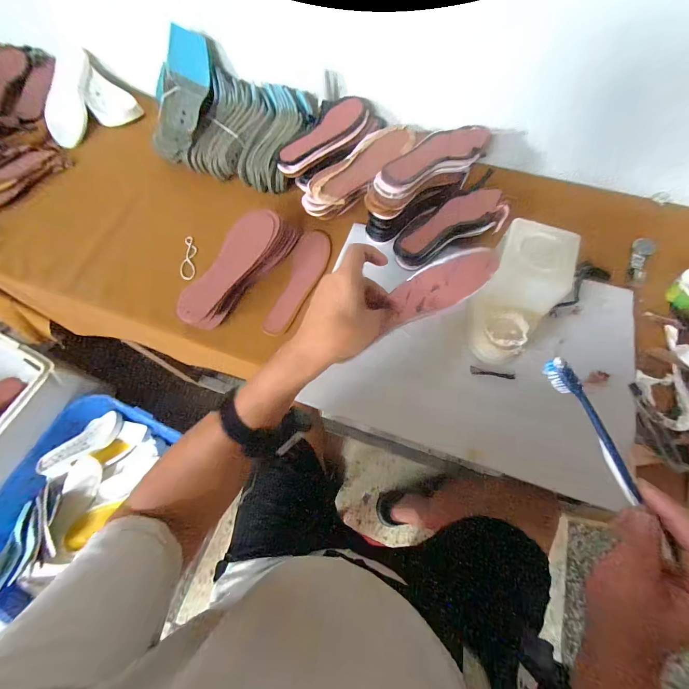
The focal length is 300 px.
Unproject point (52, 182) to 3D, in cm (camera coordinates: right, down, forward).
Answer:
(-67.7, -37.5, 70.7)

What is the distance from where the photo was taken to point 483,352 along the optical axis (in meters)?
0.490

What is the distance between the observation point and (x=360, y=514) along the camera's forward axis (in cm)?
102.5

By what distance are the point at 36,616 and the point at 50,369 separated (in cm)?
99.4

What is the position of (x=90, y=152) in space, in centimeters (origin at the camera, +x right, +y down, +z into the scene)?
(-62.0, -46.9, 74.3)

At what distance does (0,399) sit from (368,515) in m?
1.377

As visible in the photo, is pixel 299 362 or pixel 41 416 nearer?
pixel 299 362

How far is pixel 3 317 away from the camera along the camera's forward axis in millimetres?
743

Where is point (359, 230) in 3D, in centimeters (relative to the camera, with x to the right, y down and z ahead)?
(2.9, -22.6, 60.6)

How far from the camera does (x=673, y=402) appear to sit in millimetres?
457

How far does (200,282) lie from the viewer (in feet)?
1.659

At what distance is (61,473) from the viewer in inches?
37.45

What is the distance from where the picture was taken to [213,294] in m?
0.511

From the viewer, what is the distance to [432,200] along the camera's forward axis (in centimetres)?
61.8

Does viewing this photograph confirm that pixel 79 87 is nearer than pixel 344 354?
No

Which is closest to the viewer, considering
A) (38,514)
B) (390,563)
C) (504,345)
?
(504,345)

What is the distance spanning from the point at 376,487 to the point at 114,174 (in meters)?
1.199

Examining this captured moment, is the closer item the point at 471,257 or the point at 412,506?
the point at 471,257

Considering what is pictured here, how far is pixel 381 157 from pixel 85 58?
784 millimetres

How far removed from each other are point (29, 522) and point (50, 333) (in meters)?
0.574

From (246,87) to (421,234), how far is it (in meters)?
0.519

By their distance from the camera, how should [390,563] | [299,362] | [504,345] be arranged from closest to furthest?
[299,362] < [504,345] < [390,563]

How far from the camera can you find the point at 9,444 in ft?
2.958
